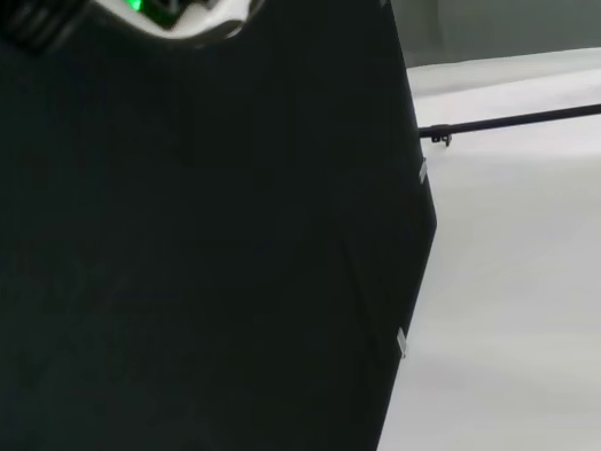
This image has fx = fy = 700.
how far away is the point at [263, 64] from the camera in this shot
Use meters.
0.589
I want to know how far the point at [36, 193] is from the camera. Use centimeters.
36.8
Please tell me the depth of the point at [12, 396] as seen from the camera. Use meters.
0.355
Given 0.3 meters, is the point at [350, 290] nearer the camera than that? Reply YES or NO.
NO
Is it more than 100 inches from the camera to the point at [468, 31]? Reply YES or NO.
NO
